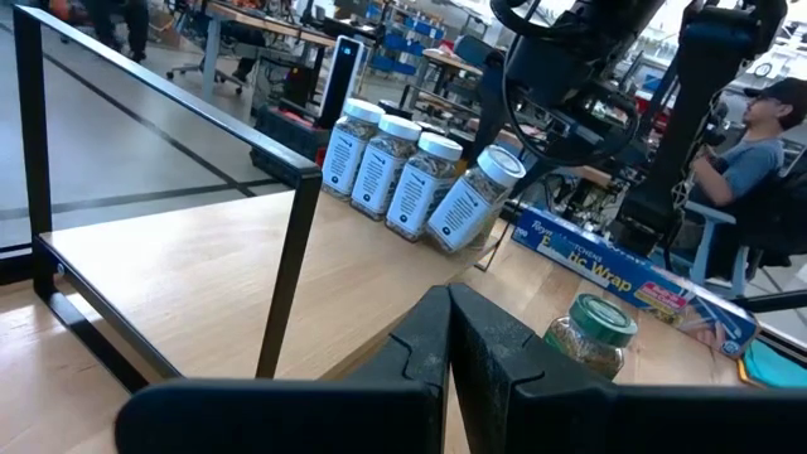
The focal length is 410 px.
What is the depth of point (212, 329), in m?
0.246
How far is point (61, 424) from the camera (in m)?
0.212
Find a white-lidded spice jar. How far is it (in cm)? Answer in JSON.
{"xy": [354, 128], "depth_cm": 43.4}
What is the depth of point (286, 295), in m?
0.144
